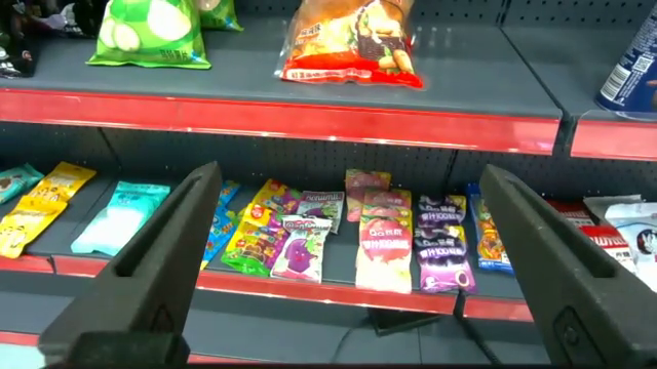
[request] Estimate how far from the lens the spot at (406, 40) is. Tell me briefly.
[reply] Looking through the camera, the spot at (406, 40) is about 412 millimetres away.
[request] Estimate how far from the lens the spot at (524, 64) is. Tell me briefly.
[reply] Looking through the camera, the spot at (524, 64) is about 478 millimetres away.
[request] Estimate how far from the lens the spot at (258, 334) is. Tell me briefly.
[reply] Looking through the camera, the spot at (258, 334) is about 975 millimetres away.
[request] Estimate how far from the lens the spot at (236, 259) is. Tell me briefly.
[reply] Looking through the camera, the spot at (236, 259) is about 682 millimetres away.
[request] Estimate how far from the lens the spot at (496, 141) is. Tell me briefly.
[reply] Looking through the camera, the spot at (496, 141) is about 388 millimetres away.
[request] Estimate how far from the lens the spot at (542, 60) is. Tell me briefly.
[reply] Looking through the camera, the spot at (542, 60) is about 484 millimetres away.
